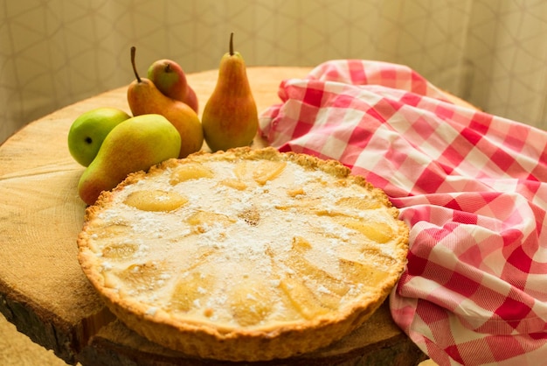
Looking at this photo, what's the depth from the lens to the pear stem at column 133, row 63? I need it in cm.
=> About 90.6 centimetres
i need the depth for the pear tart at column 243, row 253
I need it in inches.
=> About 29.7 inches
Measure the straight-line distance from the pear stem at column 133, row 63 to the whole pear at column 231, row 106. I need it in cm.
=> About 11.0 centimetres
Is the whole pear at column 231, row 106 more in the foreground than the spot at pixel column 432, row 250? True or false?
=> False
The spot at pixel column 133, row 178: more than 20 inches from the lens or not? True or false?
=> True
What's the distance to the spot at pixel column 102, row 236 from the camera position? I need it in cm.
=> About 77.4 centimetres
